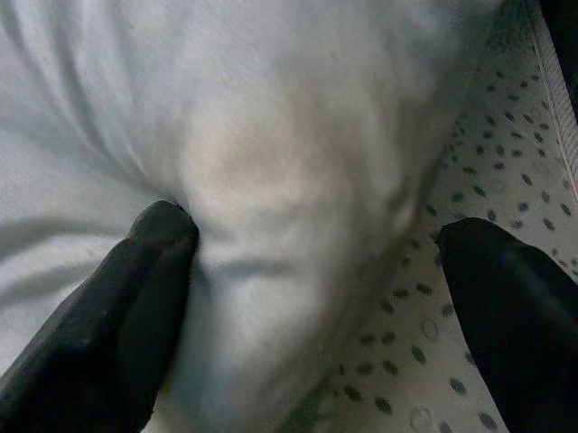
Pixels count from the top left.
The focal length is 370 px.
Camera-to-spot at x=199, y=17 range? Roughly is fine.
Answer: 73 mm
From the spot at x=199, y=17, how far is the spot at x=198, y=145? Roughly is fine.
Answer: 25 mm
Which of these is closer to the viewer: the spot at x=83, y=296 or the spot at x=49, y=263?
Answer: the spot at x=83, y=296
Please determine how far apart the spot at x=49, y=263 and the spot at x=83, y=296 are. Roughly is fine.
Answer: 44 mm
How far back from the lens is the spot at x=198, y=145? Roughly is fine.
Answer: 75 mm
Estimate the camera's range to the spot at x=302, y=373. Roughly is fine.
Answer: 77 mm
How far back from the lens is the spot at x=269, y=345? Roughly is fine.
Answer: 73 mm
